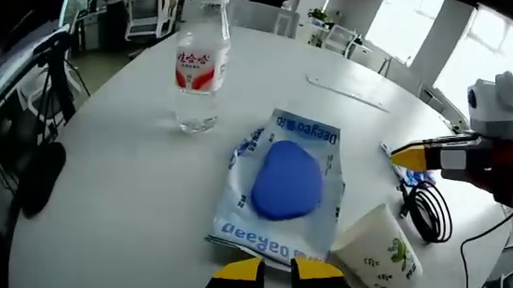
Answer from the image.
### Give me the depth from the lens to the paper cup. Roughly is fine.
roughly 134 millimetres

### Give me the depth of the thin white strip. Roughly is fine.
roughly 513 millimetres

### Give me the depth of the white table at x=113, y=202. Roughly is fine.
roughly 139 millimetres

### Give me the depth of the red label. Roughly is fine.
roughly 160 millimetres

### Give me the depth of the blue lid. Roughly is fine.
roughly 204 millimetres

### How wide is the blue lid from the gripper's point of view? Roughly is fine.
roughly 71 millimetres

